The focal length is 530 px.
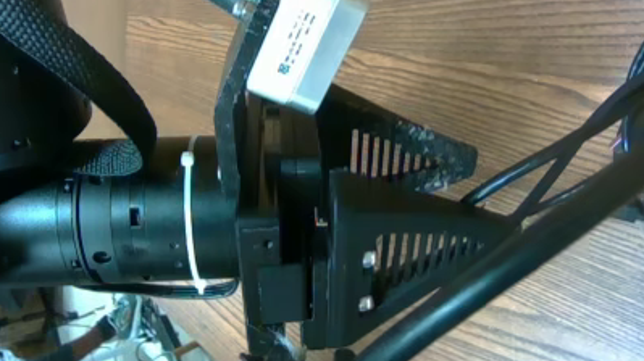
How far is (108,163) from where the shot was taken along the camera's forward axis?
0.174 metres

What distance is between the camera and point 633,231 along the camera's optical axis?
327 millimetres

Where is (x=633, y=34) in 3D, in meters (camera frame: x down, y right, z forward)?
(-0.090, 0.192, 0.318)

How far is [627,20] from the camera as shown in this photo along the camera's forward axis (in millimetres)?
321

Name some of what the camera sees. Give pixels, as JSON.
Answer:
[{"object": "similar thick wire", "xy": [589, 202]}]

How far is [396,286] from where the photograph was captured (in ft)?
0.589

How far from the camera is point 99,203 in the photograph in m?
0.172

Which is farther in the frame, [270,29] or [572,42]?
[572,42]

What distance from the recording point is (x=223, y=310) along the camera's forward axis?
0.681 m

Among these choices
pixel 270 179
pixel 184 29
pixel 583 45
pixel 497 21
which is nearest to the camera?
pixel 270 179

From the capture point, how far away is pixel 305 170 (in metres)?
0.168

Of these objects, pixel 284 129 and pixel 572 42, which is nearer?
pixel 284 129

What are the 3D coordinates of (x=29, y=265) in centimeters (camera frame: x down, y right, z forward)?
(2.8, -9.8, 17.5)

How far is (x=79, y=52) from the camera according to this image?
13.9cm

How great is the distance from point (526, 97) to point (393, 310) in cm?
24.7

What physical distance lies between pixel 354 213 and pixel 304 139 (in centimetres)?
3.4

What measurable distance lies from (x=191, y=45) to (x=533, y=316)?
52.6 centimetres

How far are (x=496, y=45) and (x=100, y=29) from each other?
64.2 cm
